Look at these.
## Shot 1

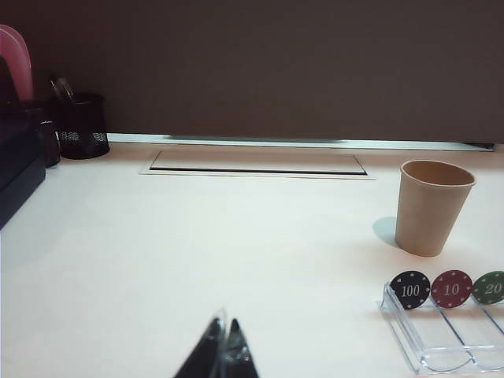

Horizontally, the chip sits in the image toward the right.
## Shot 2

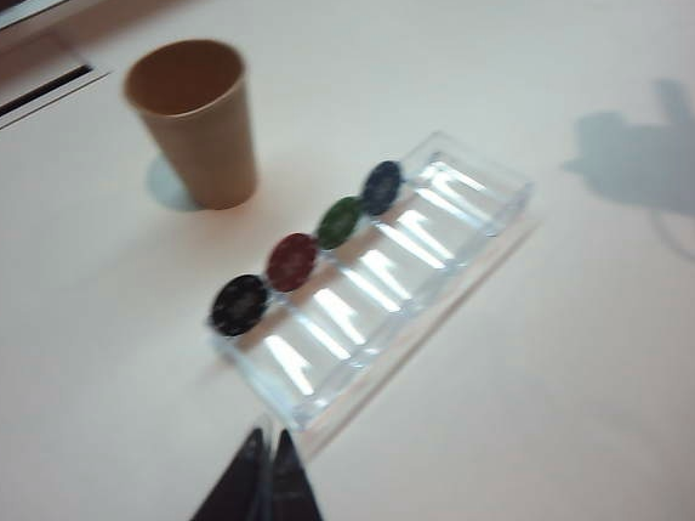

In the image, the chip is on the left.
